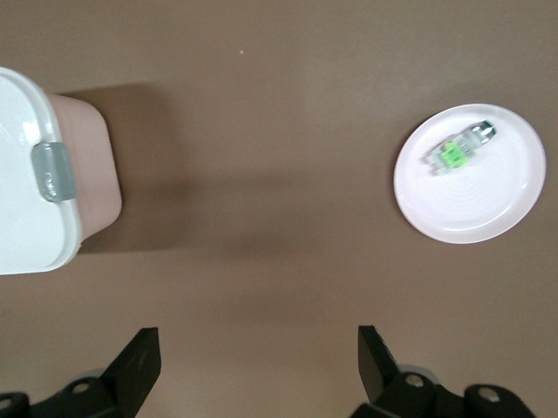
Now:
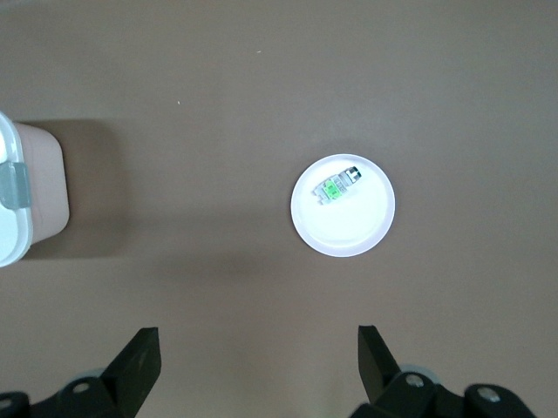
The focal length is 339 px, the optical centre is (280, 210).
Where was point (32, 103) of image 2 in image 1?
[69, 69]
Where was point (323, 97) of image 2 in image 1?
[439, 25]
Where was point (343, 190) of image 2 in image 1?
[471, 154]
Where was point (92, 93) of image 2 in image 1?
[136, 50]
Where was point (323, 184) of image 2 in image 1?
[439, 148]
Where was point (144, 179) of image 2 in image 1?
[204, 154]
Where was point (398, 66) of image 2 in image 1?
out of view
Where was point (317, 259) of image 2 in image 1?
[428, 247]
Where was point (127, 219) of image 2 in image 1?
[188, 203]
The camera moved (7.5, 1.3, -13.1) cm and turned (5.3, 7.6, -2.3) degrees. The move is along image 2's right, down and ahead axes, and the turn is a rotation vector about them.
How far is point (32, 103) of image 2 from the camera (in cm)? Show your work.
Match in image 1: (69, 69)
Lens distortion: small
Corrected for the turn = (69, 69) rotated by (-5.3, -7.6, 2.3) degrees = (16, 83)
Parallax in y = 83 - 103 = -20 px
Pixels from centre = 83 - 210 = -127 px
Depth = (focal length * move down - pixels from centre * move ahead) / parallax = (339 * 1.3 - (-127) * (-13.1)) / (-20) = (440.7 - 1663.7) / (-20) = -1223 / (-20) = 61.1 cm
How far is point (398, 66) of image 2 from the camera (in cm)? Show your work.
Match in image 1: out of view, so can't triangulate
Depth ≈ 58.0 cm
